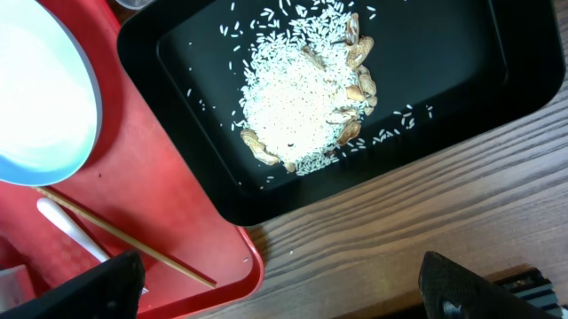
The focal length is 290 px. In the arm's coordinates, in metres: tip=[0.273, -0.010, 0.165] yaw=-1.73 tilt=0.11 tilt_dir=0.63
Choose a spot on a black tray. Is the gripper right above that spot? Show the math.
Black tray: pixel (497, 81)
Going straight down, the gripper lands at: (297, 133)
Error right in the picture: about 0.156 m
Error up in the picture: about 0.047 m
Picture right, in the arm's axes = (cos(yaw), sin(yaw)) = (cos(-1.73), sin(-1.73)) = (-0.159, -0.987)
Picture up, in the arm's axes = (-sin(yaw), cos(yaw)) = (0.987, -0.159)
Move = error right * picture right + error up * picture up = 0.156 * (-0.159, -0.987) + 0.047 * (0.987, -0.159) = (0.022, -0.161) m
Goal = tip + move = (0.273, -0.010) + (0.022, -0.161) = (0.295, -0.171) m
Distance to move = sqrt(0.022^2 + (-0.161)^2) = 0.162 m
Lined up (within 0.02 m)? 0.162 >= 0.02, so no
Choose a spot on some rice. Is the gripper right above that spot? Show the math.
Rice: pixel (297, 106)
Going straight down, the gripper lands at: (297, 133)
Error right in the picture: about 0.000 m
Error up in the picture: about 0.023 m
Picture right, in the arm's axes = (cos(yaw), sin(yaw)) = (cos(-1.73), sin(-1.73)) = (-0.159, -0.987)
Picture up, in the arm's axes = (-sin(yaw), cos(yaw)) = (0.987, -0.159)
Move = error right * picture right + error up * picture up = 0.000 * (-0.159, -0.987) + 0.023 * (0.987, -0.159) = (0.023, -0.004) m
Goal = tip + move = (0.273, -0.010) + (0.023, -0.004) = (0.296, -0.014) m
Distance to move = sqrt(0.023^2 + (-0.004)^2) = 0.023 m
Lined up (within 0.02 m)? 0.023 >= 0.02, so no
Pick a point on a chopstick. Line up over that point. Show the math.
Chopstick: pixel (125, 239)
Going straight down, the gripper lands at: (297, 133)
Error right in the picture: about -0.188 m
Error up in the picture: about -0.130 m
Picture right, in the arm's axes = (cos(yaw), sin(yaw)) = (cos(-1.73), sin(-1.73)) = (-0.159, -0.987)
Picture up, in the arm's axes = (-sin(yaw), cos(yaw)) = (0.987, -0.159)
Move = error right * picture right + error up * picture up = -0.188 * (-0.159, -0.987) + (-0.130) * (0.987, -0.159) = (-0.098, 0.206) m
Goal = tip + move = (0.273, -0.010) + (-0.098, 0.206) = (0.175, 0.196) m
Distance to move = sqrt((-0.098)^2 + 0.206^2) = 0.228 m
Lined up already (within 0.02 m)? 0.228 >= 0.02, so no
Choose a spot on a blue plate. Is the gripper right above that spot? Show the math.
Blue plate: pixel (35, 98)
Going straight down, the gripper lands at: (297, 133)
Error right in the picture: about -0.244 m
Error up in the picture: about 0.026 m
Picture right, in the arm's axes = (cos(yaw), sin(yaw)) = (cos(-1.73), sin(-1.73)) = (-0.159, -0.987)
Picture up, in the arm's axes = (-sin(yaw), cos(yaw)) = (0.987, -0.159)
Move = error right * picture right + error up * picture up = -0.244 * (-0.159, -0.987) + 0.026 * (0.987, -0.159) = (0.064, 0.237) m
Goal = tip + move = (0.273, -0.010) + (0.064, 0.237) = (0.337, 0.227) m
Distance to move = sqrt(0.064^2 + 0.237^2) = 0.245 m
Lined up (within 0.02 m)? 0.245 >= 0.02, so no
